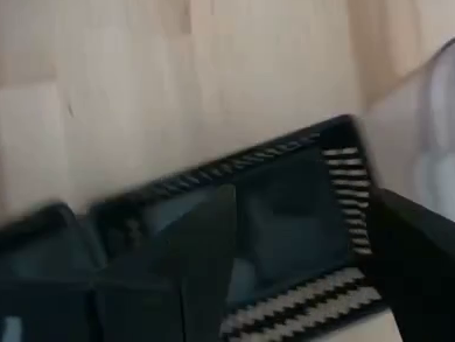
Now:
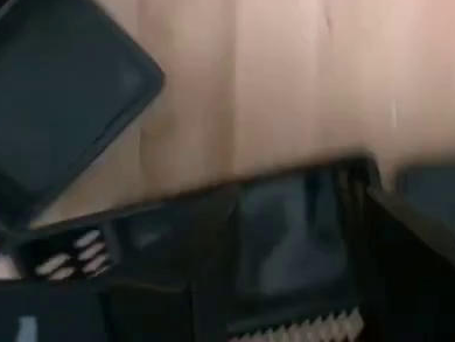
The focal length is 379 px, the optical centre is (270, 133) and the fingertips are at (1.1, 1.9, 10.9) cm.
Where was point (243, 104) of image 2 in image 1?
[12, 183]
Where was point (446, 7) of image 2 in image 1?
[155, 85]
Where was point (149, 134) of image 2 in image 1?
out of view
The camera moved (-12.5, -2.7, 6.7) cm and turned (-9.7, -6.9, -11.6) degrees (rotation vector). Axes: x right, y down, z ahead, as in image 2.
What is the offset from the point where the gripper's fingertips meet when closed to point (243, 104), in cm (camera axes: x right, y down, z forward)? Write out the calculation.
In image 1: (12, 183)
Lens distortion: small
With the camera's turn undone = (12, 183) rotated by (9.7, 6.9, 11.6) degrees = (75, 73)
Parallax in x = 75 − 243 = -168 px
Pixels from centre = 75 − 270 = -195 px
Depth = (focal length × move right − pixels from centre × move ahead) ÷ parallax = (379 × (-12.5) − (-195) × 6.7) ÷ (-168) = (-4737.5 − (-1306.5)) ÷ (-168) = -3431 ÷ (-168) = 20.4 cm
Right of the camera = (x − centre x) × depth ÷ focal length = (243 − 270) × 20.4 ÷ 379 = -1.5 cm
Down from the camera = (y − centre y) × depth ÷ focal length = (104 − 133) × 20.4 ÷ 379 = -1.6 cm
From the fingertips = (right, down, depth) − fingertips = (-1.5, -1.6, 20.4) − (1.1, 1.9, 10.9) = (-2.6, -3.5, 9.5) cm
Between the fingers? no
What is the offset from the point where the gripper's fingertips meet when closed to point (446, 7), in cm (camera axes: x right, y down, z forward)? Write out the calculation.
In image 1: (155, 85)
Lens distortion: small
With the camera's turn undone = (155, 85) rotated by (9.7, 6.9, 11.6) degrees = (218, 2)
Parallax in x = 218 − 446 = -228 px
Pixels from centre = 218 − 270 = -52 px
Depth = (focal length × move right − pixels from centre × move ahead) ÷ parallax = (379 × (-12.5) − (-52) × 6.7) ÷ (-228) = (-4737.5 − (-348.4)) ÷ (-228) = -4389.1 ÷ (-228) = 19.3 cm
Right of the camera = (x − centre x) × depth ÷ focal length = (446 − 270) × 19.3 ÷ 379 = 9.0 cm
Down from the camera = (y − centre y) × depth ÷ focal length = (7 − 133) × 19.3 ÷ 379 = -6.4 cm
From the fingertips = (right, down, depth) − fingertips = (9.0, -6.4, 19.3) − (1.1, 1.9, 10.9) = (7.9, -8.3, 8.4) cm
Between the fingers? no
